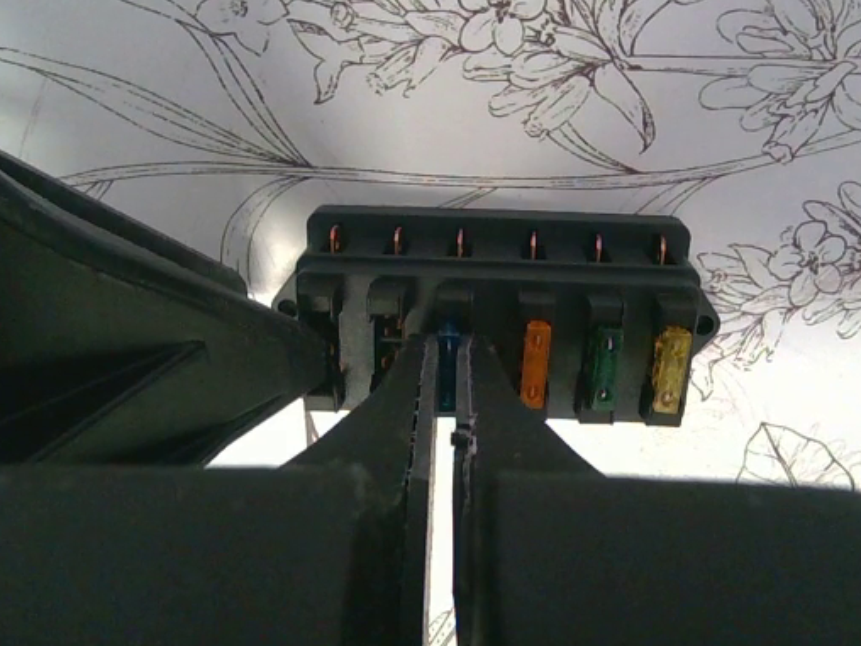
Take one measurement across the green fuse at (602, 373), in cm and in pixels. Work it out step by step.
Physical span ≈ 1.8 cm
Edge pixels: (598, 409), (608, 328)
Apparent span = sqrt((608 - 598)^2 + (409 - 328)^2) = 82 px
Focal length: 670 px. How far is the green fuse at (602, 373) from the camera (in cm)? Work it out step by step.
Depth = focal length * physical span / apparent span = 670 * 1.8 / 82 = 14.7 cm
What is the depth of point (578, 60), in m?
0.158
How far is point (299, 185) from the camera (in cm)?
17.0
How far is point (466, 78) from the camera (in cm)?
16.0
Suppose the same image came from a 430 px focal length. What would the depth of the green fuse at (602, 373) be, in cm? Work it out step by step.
Depth = focal length * physical span / apparent span = 430 * 1.8 / 82 = 9.4 cm
